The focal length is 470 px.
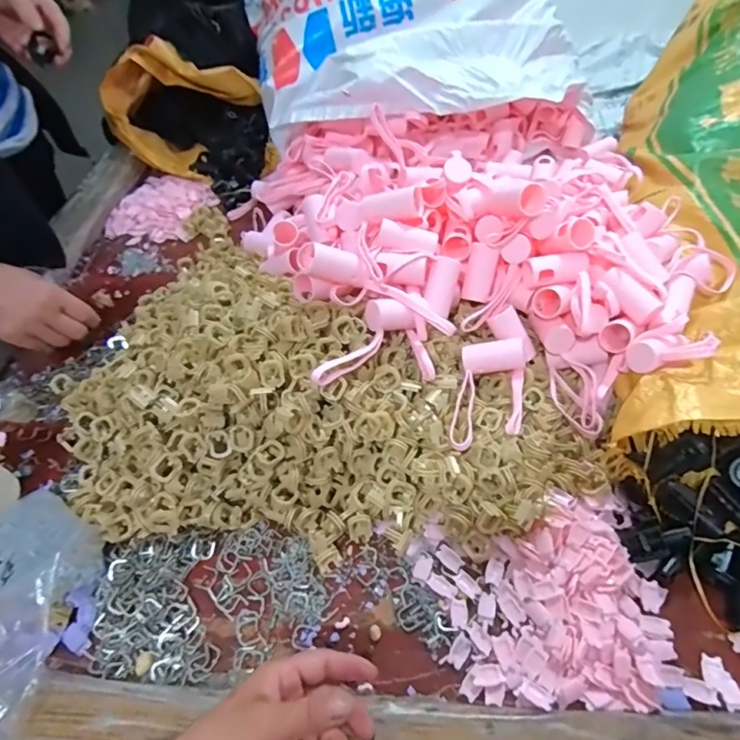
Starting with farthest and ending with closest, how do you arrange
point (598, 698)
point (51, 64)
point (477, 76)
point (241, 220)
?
point (241, 220)
point (477, 76)
point (51, 64)
point (598, 698)

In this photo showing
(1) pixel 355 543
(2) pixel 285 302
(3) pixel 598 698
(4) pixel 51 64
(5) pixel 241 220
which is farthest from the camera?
(5) pixel 241 220

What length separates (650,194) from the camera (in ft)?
1.909

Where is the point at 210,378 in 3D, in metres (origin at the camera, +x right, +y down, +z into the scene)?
(-0.147, 0.009, 0.445)

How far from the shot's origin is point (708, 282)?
1.666 ft

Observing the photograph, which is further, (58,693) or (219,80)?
(219,80)

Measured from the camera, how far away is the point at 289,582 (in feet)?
1.351

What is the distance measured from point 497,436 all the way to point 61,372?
0.506m

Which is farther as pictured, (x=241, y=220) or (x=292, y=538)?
(x=241, y=220)

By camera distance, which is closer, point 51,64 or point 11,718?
point 11,718

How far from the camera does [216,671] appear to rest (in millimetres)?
373

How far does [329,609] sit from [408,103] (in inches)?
24.75

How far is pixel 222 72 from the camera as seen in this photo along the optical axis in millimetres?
803

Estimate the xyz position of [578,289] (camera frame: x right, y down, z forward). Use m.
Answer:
(0.212, -0.082, 0.479)

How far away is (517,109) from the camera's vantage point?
755mm

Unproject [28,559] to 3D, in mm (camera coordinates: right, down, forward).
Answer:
(-281, 157, 396)

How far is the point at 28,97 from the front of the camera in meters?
0.640

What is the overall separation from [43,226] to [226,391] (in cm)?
50.5

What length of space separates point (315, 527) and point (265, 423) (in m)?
0.108

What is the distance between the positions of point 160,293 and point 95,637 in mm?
406

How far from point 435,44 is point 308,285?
0.460 meters

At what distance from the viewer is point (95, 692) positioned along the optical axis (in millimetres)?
357

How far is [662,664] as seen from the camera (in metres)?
0.345
